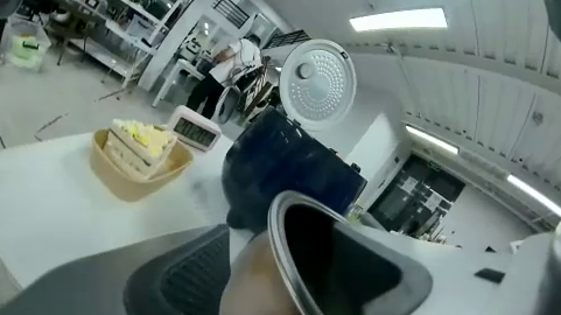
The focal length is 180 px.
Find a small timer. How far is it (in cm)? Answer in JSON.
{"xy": [194, 126], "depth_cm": 42.5}
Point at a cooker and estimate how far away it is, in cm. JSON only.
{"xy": [283, 166], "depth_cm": 26.9}
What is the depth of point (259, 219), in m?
0.28
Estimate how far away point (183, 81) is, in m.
2.95
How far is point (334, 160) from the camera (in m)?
0.26
